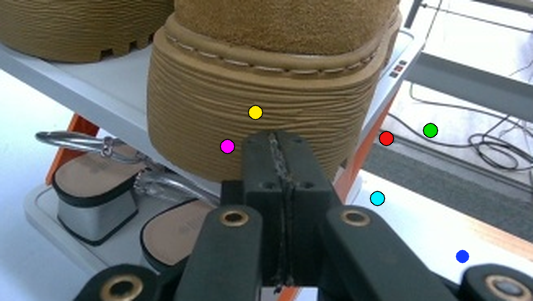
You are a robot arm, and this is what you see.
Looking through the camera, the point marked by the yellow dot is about 10.8 cm away.
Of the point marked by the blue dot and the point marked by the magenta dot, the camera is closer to the point marked by the magenta dot.
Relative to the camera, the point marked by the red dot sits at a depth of 168.5 cm.
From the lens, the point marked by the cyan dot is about 39.0 cm away.
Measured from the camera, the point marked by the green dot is 179.9 cm away.
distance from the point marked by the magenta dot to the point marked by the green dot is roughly 187.4 cm
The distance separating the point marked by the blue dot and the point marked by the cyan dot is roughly 9.2 cm.
